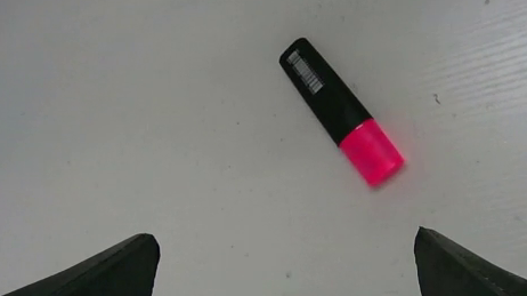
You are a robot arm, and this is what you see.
The salmon-pink pen — how long is it?
Answer: About 105 mm.
Hey, how wide's the salmon-pink pen?
Answer: About 26 mm.
camera to the salmon-pink pen distance pls
Answer: About 267 mm.
